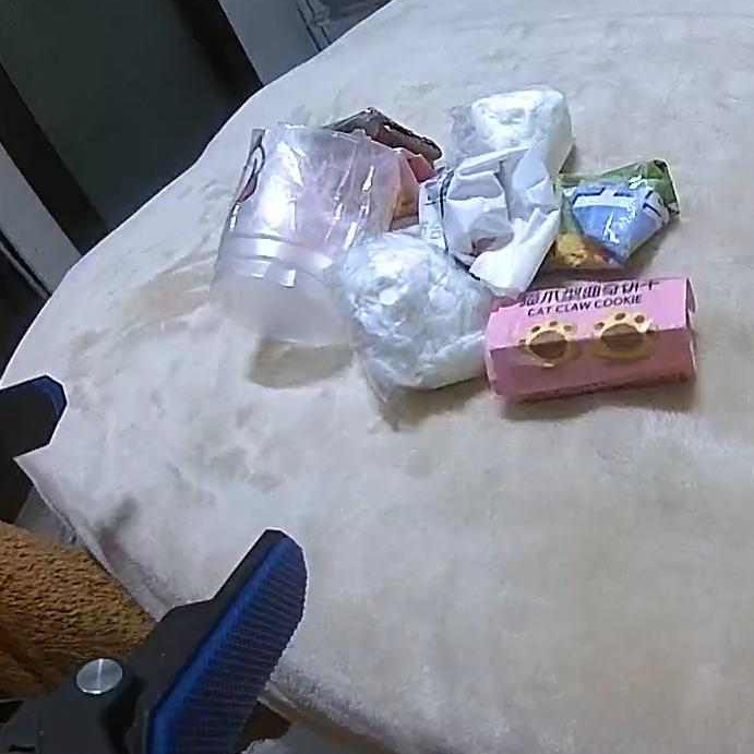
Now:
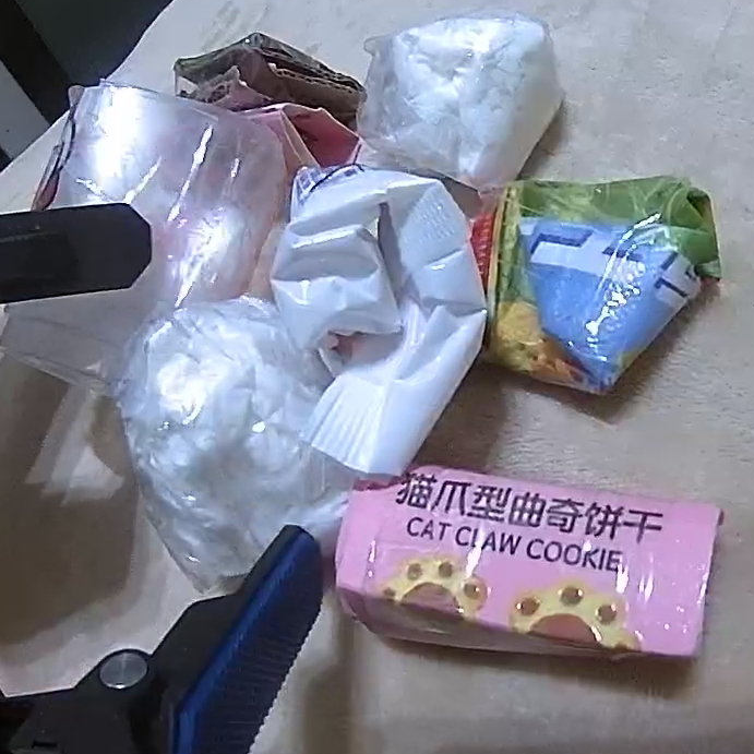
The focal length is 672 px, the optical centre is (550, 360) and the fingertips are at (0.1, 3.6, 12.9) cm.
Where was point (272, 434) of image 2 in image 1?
[441, 291]
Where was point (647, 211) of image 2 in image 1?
[633, 175]
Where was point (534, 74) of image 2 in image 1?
[560, 120]
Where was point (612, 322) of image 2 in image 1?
[621, 227]
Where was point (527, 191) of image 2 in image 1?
[565, 178]
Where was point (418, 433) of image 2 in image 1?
[530, 272]
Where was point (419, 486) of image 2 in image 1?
[532, 297]
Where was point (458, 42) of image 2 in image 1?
[514, 104]
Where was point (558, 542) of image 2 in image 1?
[610, 298]
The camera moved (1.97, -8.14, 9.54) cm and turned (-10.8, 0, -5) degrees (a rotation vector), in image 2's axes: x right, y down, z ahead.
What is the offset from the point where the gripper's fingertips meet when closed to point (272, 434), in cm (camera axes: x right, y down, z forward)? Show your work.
Same point in image 1: (441, 291)
Lens distortion: large, but it mostly cancels out here
Without the rotation = (441, 291) rotated by (10.8, 0, 5) degrees = (449, 149)
Shift in y = 149 − 434 = -285 px
Pixels from centre = 149 − 360 = -211 px
Depth = (focal length × move down − pixels from centre × move ahead) / shift = (672 × (-8.14) − (-211) × 9.54) / (-285) = (-5470.08 − (-2012.94)) / (-285) = -3457.14 / (-285) = 12.1 cm
Right of the camera ≈ -5.4 cm
Down from the camera ≈ 1.4 cm
Offset = (right, down, depth) − fingertips = (-5.4, 1.4, 12.1) − (0.1, 3.6, 12.9) = (-5.5, -2.2, -0.8) cm
Is that point where the fingertips would close? no
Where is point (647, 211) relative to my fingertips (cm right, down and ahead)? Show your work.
Same point in image 1: (633, 175)
Lens distortion: small
Without the rotation = (633, 175) rotated by (10.8, 0, 5) degrees = (662, 38)
Shift in y = 38 − 211 = -173 px
Pixels from centre = 38 − 360 = -322 px
Depth = (focal length × move down − pixels from centre × move ahead) / shift = (672 × (-8.14) − (-322) × 9.54) / (-173) = (-5470.08 − (-3071.88)) / (-173) = -2398.2 / (-173) = 13.9 cm
Right of the camera ≈ 2.1 cm
Down from the camera ≈ -3.2 cm
Offset = (right, down, depth) − fingertips = (2.1, -3.2, 13.9) − (0.1, 3.6, 12.9) = (2.0, -6.8, 1.0) cm
Is that point where the fingertips would close? no
